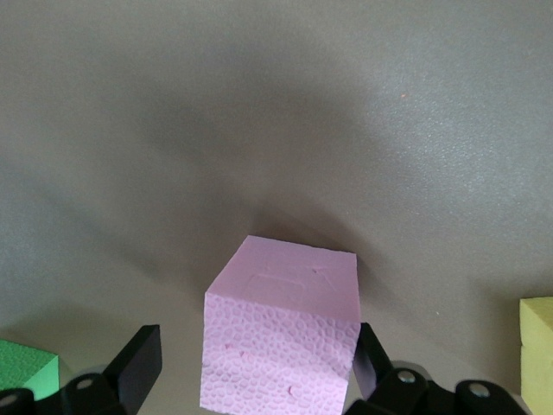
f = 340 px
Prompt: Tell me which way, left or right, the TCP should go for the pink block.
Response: Right

